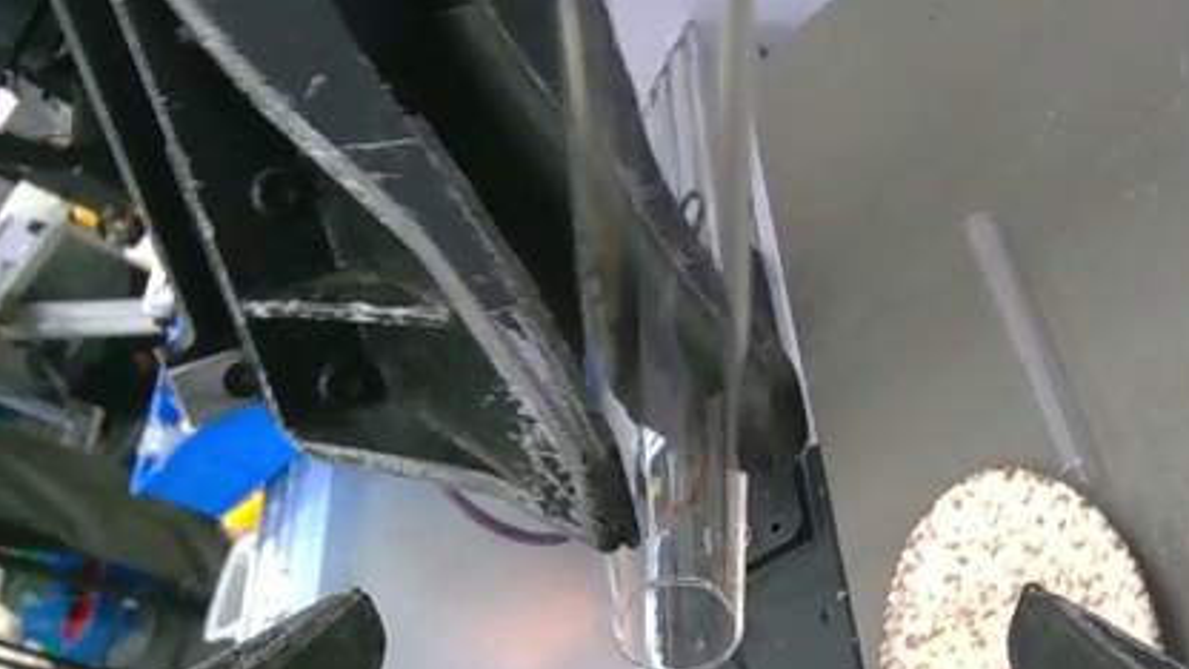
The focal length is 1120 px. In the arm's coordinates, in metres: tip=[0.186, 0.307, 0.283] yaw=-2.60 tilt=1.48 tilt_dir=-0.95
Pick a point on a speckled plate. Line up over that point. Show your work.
Speckled plate: pixel (1004, 527)
Spot straight below the gripper: (694, 616)
Offset right in the picture ~ -0.076 m (as if seen from straight overhead; perspective puts the point's pixel right of the landing spot)
Offset up in the picture ~ 0.154 m
Picture right, in the arm's axes = (cos(yaw), sin(yaw)) = (cos(-2.60), sin(-2.60)) = (-0.857, -0.516)
Picture up, in the arm's axes = (-sin(yaw), cos(yaw)) = (0.516, -0.857)
Move = offset right * picture right + offset up * picture up = -0.076 * (-0.857, -0.516) + 0.154 * (0.516, -0.857) = (0.145, -0.093) m
Target = tip + move = (0.186, 0.307) + (0.145, -0.093) = (0.331, 0.214) m
Distance to move = sqrt(0.145**2 + (-0.093)**2) = 0.172 m
Lined up to begin with (within 0.02 m)? 0.172 >= 0.02, so no
